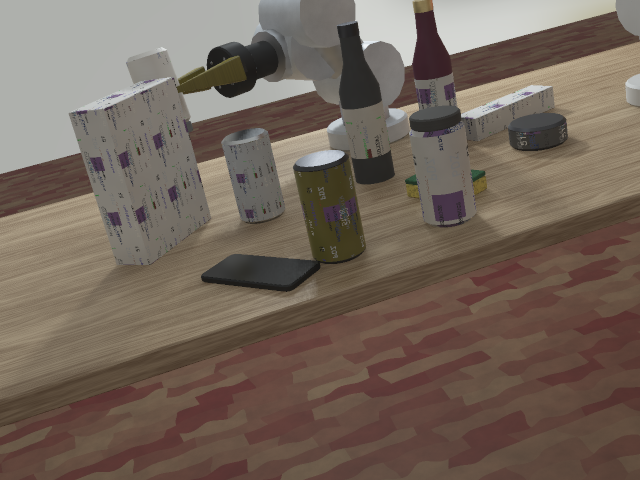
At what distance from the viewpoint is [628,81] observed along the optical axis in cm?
131.9

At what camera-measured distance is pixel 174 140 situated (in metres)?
1.13

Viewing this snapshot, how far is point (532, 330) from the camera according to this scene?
85.47 inches

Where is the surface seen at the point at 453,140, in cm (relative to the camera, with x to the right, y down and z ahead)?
(15.6, -11.6, 95.3)

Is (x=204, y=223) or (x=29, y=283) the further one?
(x=204, y=223)

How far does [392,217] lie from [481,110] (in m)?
0.36

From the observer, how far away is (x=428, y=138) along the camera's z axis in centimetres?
95.2

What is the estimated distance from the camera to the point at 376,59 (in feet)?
4.41

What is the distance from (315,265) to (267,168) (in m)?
0.23

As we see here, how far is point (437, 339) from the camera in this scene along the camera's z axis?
222.7cm

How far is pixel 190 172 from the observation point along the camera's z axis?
1163 mm

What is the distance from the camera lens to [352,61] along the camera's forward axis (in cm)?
115.5

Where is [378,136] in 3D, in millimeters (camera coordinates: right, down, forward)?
(85, -150, 1185)

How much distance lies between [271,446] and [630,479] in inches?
31.20

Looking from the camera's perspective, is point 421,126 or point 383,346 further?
point 383,346

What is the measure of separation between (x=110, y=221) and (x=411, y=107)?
2.395 feet

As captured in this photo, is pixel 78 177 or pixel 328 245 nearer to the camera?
pixel 328 245
